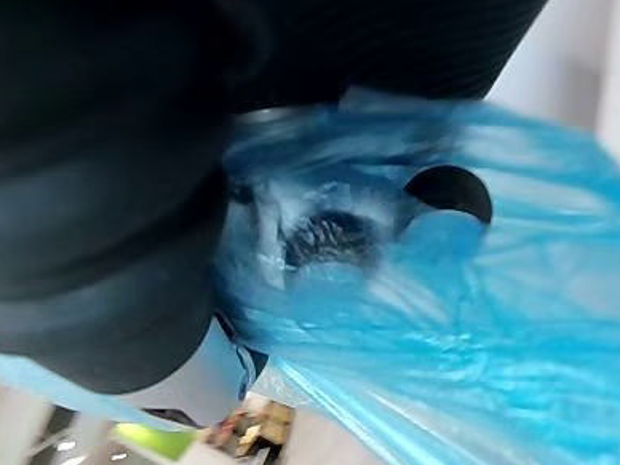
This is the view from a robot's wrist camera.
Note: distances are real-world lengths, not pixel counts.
Please compute the straight-line distance between the spot at pixel (462, 307) and the spot at pixel (280, 272).
4.7cm
Is the spot at pixel (93, 147) more in the foreground than the spot at pixel (342, 309)? (yes/no)
yes
Would you say the spot at pixel (56, 158) sits under 3cm away from the camera? (yes/no)
no
